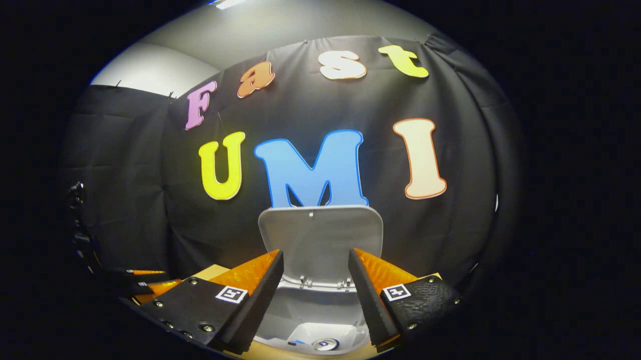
Question: Along the viewing direction, how far away is pixel (281,215)?
1) 13.3 centimetres 2) 22.2 centimetres
Answer: 2

Question: the depth at pixel (433,126)?
1) 40.9 centimetres 2) 19.9 centimetres
Answer: 1

Question: What's the camera depth reading for pixel (261,128)?
1) 32.0 centimetres 2) 83.2 centimetres 3) 51.6 centimetres
Answer: 3

Question: For my depth test, please say which of pixel (324,225) and pixel (193,130) is the farther object.
1) pixel (193,130) 2) pixel (324,225)
Answer: 1

Question: depth of pixel (246,131)
1) 25.8 centimetres 2) 52.9 centimetres
Answer: 2

Question: Judge whether pixel (402,196) lies more than 110 centimetres away from the camera.
1) Yes 2) No
Answer: 2

